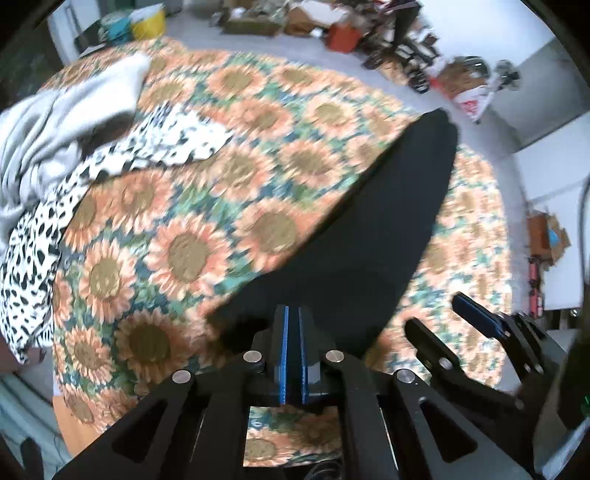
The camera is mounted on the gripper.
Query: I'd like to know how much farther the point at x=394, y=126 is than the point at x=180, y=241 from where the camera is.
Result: Approximately 12.4 centimetres.
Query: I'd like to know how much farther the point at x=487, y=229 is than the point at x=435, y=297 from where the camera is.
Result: Approximately 7.0 centimetres.
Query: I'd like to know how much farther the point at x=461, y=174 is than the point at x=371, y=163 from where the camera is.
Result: Approximately 6.1 centimetres.
